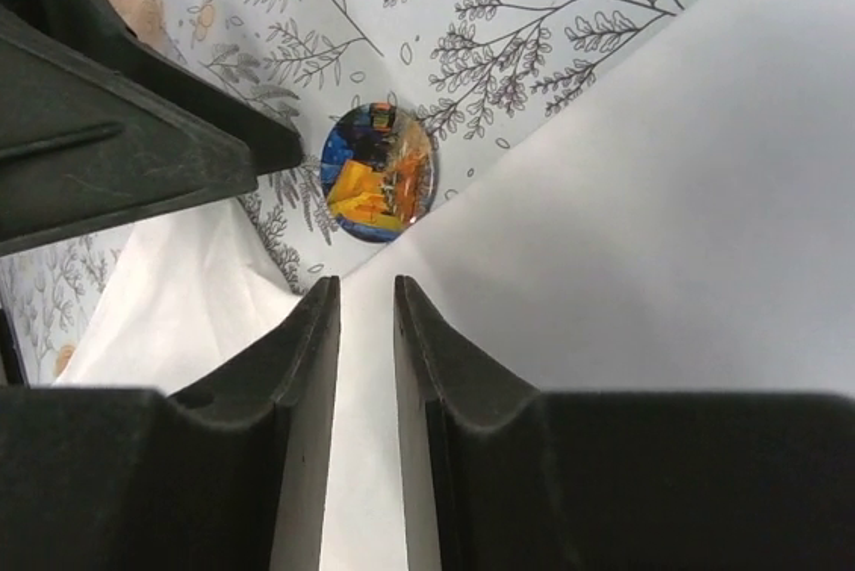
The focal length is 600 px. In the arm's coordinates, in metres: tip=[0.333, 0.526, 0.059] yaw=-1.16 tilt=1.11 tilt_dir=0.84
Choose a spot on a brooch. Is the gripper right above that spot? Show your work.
Brooch: at (376, 173)
Spot straight below the gripper: (438, 286)
Error right in the picture: about -0.021 m
Error up in the picture: about 0.034 m
Picture right, in the arm's axes = (cos(yaw), sin(yaw)) = (cos(-1.16), sin(-1.16)) = (0.399, -0.917)
Picture up, in the arm's axes = (-sin(yaw), cos(yaw)) = (0.917, 0.399)
Move = error right * picture right + error up * picture up = -0.021 * (0.399, -0.917) + 0.034 * (0.917, 0.399) = (0.023, 0.033) m
Goal = tip + move = (0.333, 0.526) + (0.023, 0.033) = (0.356, 0.559) m
Distance to move = sqrt(0.023^2 + 0.033^2) = 0.040 m
Lined up (within 0.02 m)? 0.040 >= 0.02, so no
